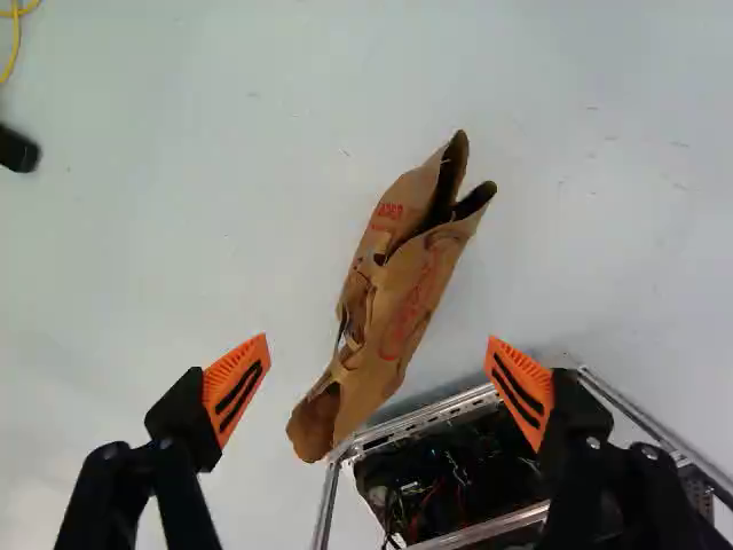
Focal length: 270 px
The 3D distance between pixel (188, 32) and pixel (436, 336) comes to 75.4 cm.
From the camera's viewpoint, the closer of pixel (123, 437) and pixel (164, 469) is pixel (164, 469).
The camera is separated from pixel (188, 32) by 47.5 cm.
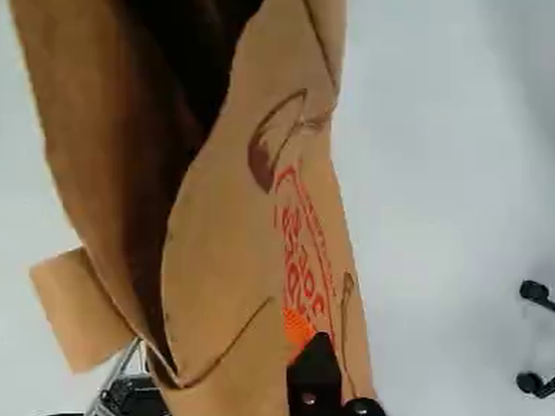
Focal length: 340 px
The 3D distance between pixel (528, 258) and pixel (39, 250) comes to 157.5 cm.
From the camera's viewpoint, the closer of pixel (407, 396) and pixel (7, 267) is pixel (7, 267).
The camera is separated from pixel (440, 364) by 117.1 cm.
